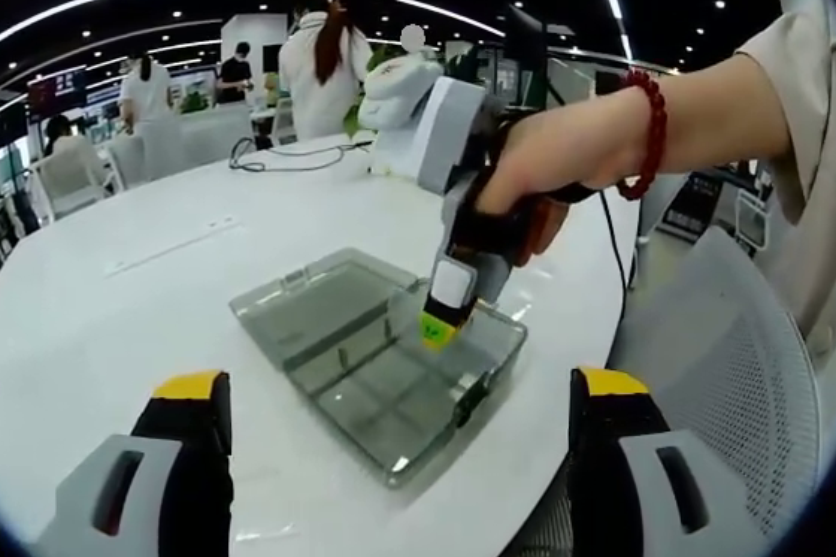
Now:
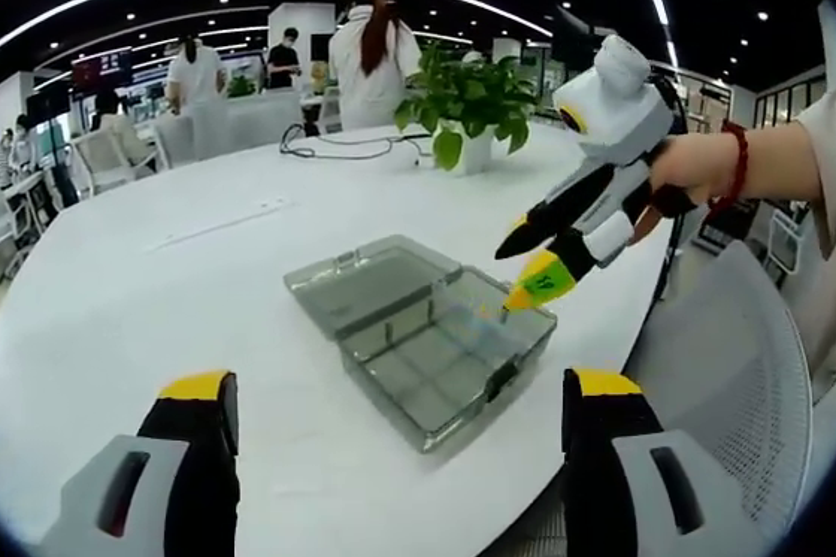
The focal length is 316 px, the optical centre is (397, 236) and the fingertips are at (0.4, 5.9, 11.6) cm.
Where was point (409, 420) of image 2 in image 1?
[369, 457]
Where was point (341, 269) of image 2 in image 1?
[289, 290]
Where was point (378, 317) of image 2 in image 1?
[331, 341]
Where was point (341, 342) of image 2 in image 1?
[290, 374]
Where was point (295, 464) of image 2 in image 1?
[256, 507]
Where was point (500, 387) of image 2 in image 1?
[471, 410]
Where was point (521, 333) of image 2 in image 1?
[490, 346]
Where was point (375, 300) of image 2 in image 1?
[327, 323]
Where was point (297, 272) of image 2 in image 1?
[244, 297]
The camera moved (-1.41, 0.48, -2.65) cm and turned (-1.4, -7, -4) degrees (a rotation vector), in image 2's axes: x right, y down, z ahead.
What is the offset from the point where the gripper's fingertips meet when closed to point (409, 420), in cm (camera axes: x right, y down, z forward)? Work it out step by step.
In image 1: (369, 457)
Lens distortion: too large to triangulate
Depth ≈ 17.4 cm
Right of the camera ≈ 0.8 cm
Down from the camera ≈ 11.6 cm
From the fingertips = (right, down, depth) - fingertips = (0.8, 11.6, 17.4) - (0.4, 5.9, 11.6) = (0.4, 5.7, 5.8) cm
Between the fingers? no
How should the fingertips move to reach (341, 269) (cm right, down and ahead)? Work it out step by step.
In image 1: (289, 290)
Lens distortion: too large to triangulate
Depth ≈ 34.9 cm
Right of the camera ≈ -6.3 cm
Down from the camera ≈ 3.8 cm
From the fingertips = (right, down, depth) - fingertips = (-6.3, 3.8, 34.9) - (0.4, 5.9, 11.6) = (-6.7, -2.1, 23.3) cm
Between the fingers? no
